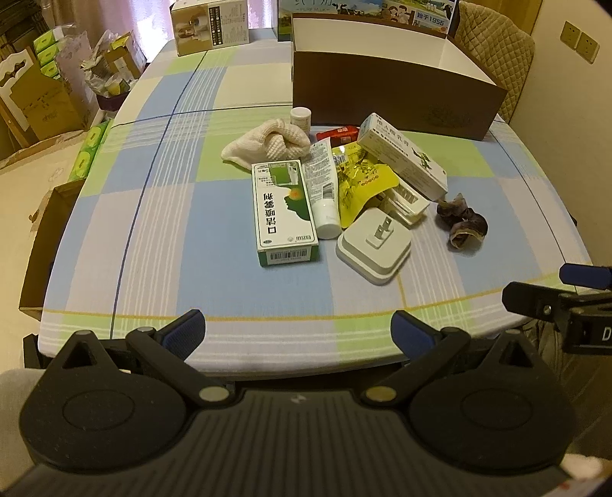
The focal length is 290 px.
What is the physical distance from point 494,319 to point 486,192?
0.638 ft

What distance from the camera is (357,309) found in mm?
259

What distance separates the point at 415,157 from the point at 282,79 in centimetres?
32.4

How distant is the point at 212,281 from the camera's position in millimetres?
269

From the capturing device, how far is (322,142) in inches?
13.68

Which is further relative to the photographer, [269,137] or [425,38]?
[425,38]

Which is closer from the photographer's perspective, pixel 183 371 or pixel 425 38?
pixel 183 371

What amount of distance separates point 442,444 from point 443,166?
406mm

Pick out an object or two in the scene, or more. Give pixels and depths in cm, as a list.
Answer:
- white square plug adapter (374, 245): 25.9 cm
- green-and-white cardboard medicine box (285, 214): 27.5 cm
- white tube (323, 187): 30.8 cm

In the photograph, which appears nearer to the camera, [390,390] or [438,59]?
[390,390]

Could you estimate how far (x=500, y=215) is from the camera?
32.6 cm

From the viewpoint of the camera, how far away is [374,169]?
0.296 metres

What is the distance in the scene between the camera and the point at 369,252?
25.8 cm

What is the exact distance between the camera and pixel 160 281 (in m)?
0.266

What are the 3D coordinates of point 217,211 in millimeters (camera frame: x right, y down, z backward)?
(-93, -37, -313)

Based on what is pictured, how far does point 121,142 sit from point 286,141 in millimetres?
287

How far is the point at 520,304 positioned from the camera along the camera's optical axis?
143mm

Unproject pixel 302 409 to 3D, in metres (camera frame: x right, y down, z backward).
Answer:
(0.001, 0.036, -0.056)
